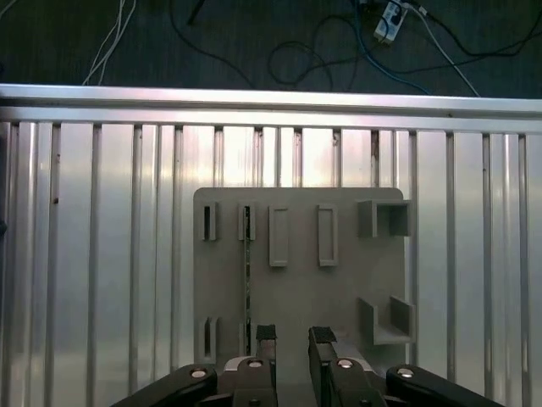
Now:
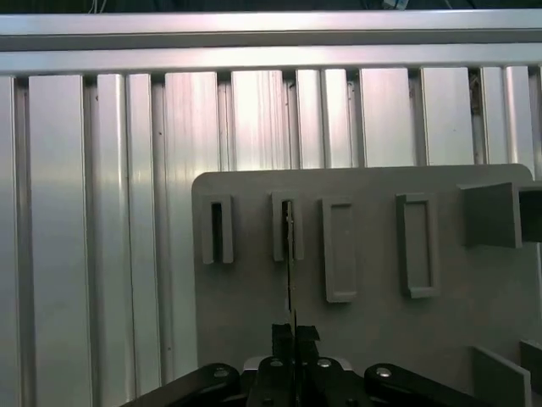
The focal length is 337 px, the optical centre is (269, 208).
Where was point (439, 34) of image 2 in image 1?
[353, 107]
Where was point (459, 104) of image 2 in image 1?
[363, 152]
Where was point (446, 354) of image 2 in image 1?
[343, 304]
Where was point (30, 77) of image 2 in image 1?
[103, 125]
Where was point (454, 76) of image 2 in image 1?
[361, 135]
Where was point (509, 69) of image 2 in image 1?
[397, 132]
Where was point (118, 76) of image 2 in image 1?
[154, 126]
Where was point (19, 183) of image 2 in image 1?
[92, 187]
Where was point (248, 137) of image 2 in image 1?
[231, 166]
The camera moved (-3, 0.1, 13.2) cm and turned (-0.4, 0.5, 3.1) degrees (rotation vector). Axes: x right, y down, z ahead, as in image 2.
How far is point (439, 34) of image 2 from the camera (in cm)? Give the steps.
In image 1: (353, 107)
Lens distortion: small
Corrected for the turn = (353, 107) rotated by (0.4, -0.5, -3.1) degrees = (344, 100)
Parallax in x = 344 − 439 = -95 px
Pixels from centre = 344 − 269 = 75 px
Depth = (focal length × move right − pixels from centre × move ahead) ÷ parallax = (337 × (-3) − 75 × 13.2) ÷ (-95) = (-1011 − 990) ÷ (-95) = -2001 ÷ (-95) = 21.1 cm
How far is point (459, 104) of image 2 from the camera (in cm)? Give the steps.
In image 1: (363, 152)
Lens distortion: small
Corrected for the turn = (363, 152) rotated by (0.4, -0.5, -3.1) degrees = (357, 145)
Parallax in x = 357 − 459 = -102 px
Pixels from centre = 357 − 269 = 88 px
Depth = (focal length × move right − pixels from centre × move ahead) ÷ parallax = (337 × (-3) − 88 × 13.2) ÷ (-102) = (-1011 − 1161.6) ÷ (-102) = -2172.6 ÷ (-102) = 21.3 cm
